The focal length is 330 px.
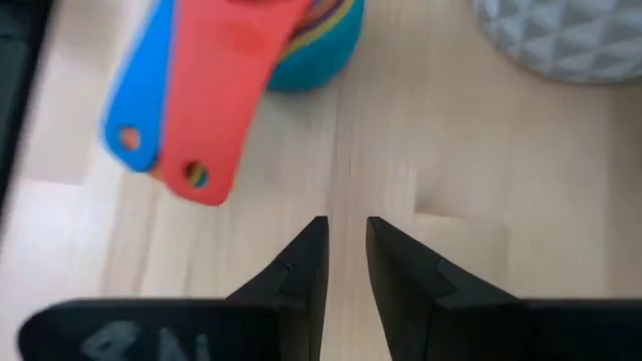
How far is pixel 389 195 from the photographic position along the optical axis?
166 millimetres

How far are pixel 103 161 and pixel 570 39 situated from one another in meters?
0.236

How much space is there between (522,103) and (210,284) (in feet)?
0.608

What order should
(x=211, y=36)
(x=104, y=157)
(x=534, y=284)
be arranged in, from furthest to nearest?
(x=104, y=157)
(x=534, y=284)
(x=211, y=36)

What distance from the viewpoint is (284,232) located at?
16.7 cm

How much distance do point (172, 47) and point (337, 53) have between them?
2.83 inches

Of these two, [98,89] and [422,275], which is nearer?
[422,275]

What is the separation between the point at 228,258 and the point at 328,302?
5.5cm

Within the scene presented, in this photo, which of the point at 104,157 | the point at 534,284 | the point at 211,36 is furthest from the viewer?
the point at 104,157

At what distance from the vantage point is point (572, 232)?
157 mm

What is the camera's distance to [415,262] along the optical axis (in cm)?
7.3

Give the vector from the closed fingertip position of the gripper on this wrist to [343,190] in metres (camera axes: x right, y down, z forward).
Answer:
(0.001, -0.014, 0.059)

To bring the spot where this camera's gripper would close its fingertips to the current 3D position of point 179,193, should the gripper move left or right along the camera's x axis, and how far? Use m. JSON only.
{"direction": "left", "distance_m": 0.062}

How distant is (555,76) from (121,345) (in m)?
0.203

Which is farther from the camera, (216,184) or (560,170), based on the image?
(560,170)

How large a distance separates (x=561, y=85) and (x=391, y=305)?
0.519ft

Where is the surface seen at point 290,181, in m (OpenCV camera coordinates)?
(-0.016, 0.000, 0.171)

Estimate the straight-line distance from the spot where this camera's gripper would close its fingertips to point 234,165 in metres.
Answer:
0.048

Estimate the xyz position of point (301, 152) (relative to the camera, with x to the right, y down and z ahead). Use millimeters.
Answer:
(-10, -14, 172)

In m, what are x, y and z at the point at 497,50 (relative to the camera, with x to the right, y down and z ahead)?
(0.094, -0.069, 0.173)

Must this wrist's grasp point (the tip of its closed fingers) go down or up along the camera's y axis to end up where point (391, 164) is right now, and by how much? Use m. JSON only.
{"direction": "up", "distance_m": 0.026}

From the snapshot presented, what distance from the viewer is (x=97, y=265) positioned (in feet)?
0.564

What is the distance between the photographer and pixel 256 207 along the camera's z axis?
6.69 inches

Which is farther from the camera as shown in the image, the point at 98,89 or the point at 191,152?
the point at 98,89

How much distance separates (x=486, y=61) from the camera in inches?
6.78

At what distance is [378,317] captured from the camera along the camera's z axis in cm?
15.7

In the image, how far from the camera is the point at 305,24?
0.401 ft
